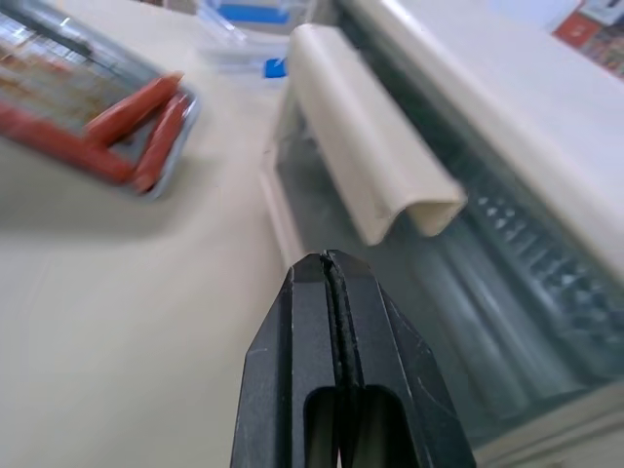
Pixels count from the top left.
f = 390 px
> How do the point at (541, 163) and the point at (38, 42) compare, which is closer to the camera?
The point at (541, 163), by the look of it.
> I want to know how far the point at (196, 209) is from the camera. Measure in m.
About 0.318 meters.
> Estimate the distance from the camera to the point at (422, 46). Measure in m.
About 0.162 meters from the camera.
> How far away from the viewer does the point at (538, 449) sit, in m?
0.125 meters from the camera.
